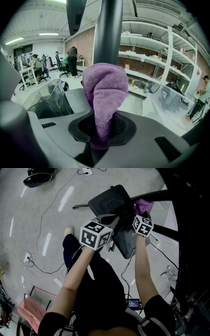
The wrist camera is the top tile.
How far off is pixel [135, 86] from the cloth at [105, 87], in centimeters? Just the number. 146.5
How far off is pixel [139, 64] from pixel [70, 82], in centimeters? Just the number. 246.6
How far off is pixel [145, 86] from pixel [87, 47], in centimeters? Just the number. 314.7
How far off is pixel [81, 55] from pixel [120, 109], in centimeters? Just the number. 315.4
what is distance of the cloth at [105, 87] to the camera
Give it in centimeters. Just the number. 9.9
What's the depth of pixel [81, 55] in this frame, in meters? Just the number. 2.523
